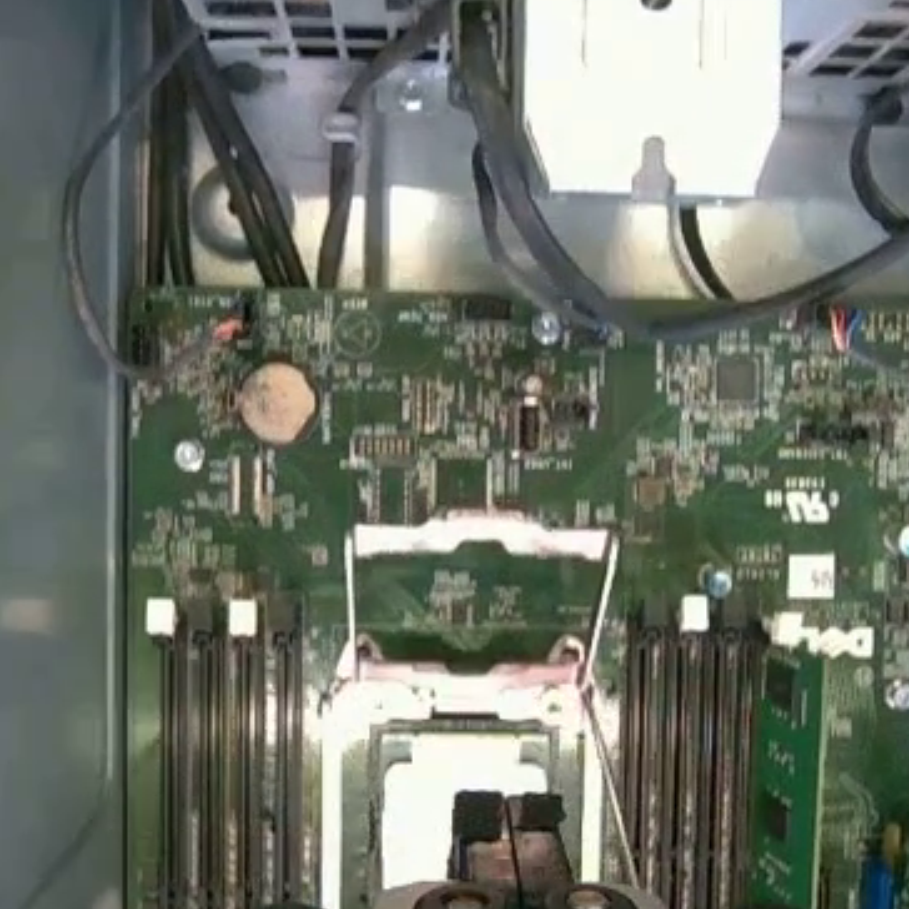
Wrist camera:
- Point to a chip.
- [415, 800]
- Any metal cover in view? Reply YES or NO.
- YES.
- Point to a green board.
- [777, 415]
